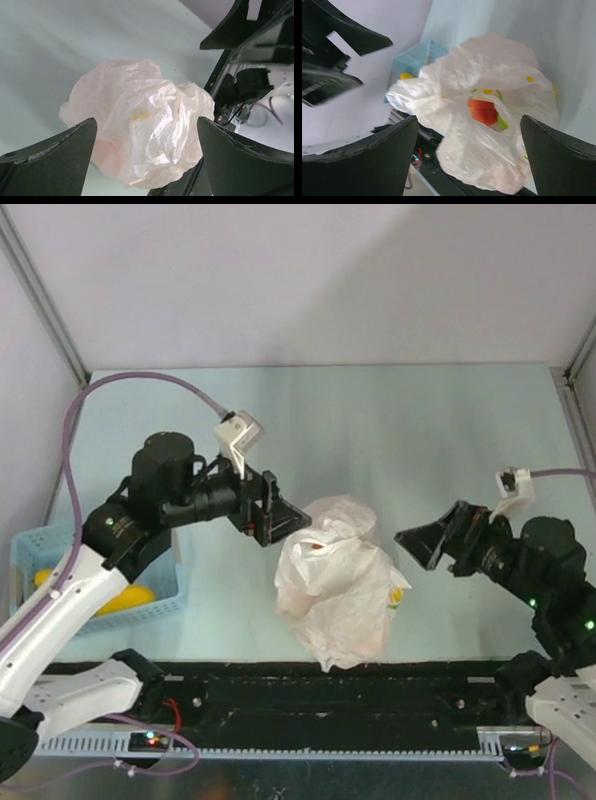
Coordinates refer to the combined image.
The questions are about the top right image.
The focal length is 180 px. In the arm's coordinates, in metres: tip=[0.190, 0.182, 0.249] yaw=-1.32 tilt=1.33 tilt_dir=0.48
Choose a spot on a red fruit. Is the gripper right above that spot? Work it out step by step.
Red fruit: at (482, 111)
Where the gripper would land: (561, 142)
Error right in the image ≈ -0.139 m
Error up in the image ≈ 0.076 m
Image right, in the arm's axes = (cos(yaw), sin(yaw)) = (cos(-1.32), sin(-1.32)) = (0.248, -0.969)
Image up, in the arm's axes = (-sin(yaw), cos(yaw)) = (0.969, 0.248)
Move = error right * image right + error up * image up = -0.139 * (0.248, -0.969) + 0.076 * (0.969, 0.248) = (0.039, 0.154) m
New position = tip + move = (0.190, 0.182) + (0.039, 0.154) = (0.229, 0.336) m
Distance to move = sqrt(0.039^2 + 0.154^2) = 0.159 m
Lined up (within 0.02 m)? 0.159 >= 0.02, so no
